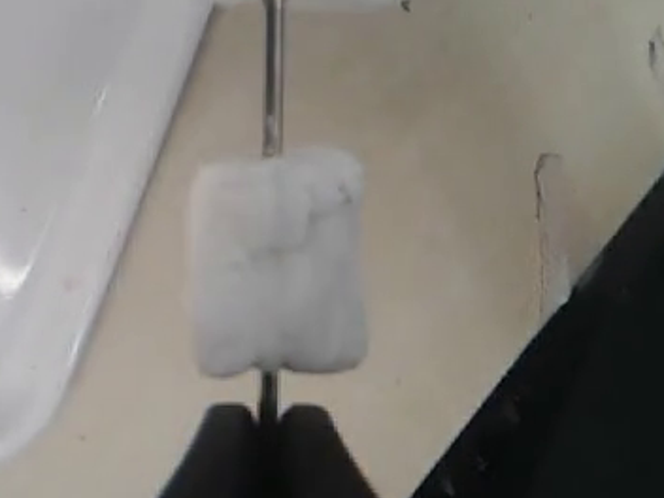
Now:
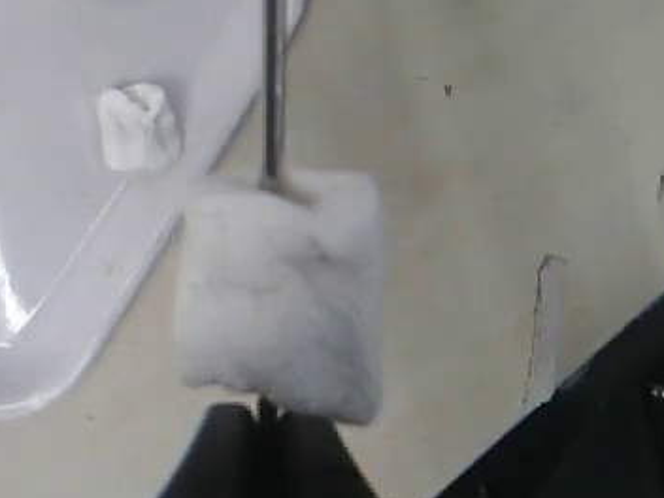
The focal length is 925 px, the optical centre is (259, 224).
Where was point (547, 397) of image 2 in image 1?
[565, 298]
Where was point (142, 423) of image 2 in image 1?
[140, 432]
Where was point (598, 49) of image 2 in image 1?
out of view
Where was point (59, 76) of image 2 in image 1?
out of view
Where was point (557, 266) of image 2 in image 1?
[553, 164]
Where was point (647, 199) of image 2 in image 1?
[637, 68]
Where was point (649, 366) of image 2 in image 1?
out of view
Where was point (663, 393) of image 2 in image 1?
out of view
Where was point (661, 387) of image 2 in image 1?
out of view
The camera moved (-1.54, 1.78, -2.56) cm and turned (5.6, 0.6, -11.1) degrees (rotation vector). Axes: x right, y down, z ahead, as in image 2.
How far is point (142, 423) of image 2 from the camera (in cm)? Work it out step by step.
Same point in image 1: (140, 432)
Lens distortion: small
Without the rotation = (140, 432) rotated by (-5.6, -0.6, 11.1) degrees = (79, 500)
Disparity in y = 500 - 423 = 77 px
Pixels from centre = 500 - 224 = 276 px
Depth = (focal length · move down - pixels from centre · move ahead) / disparity = (925 · 1.78 - 276 · (-2.56)) / 77 = (1646.5 - (-706.56)) / 77 = 2353.06 / 77 = 30.6 cm
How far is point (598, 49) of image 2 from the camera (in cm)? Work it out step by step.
Same point in image 1: out of view, so can't triangulate
Estimated depth ≈ 44.1 cm
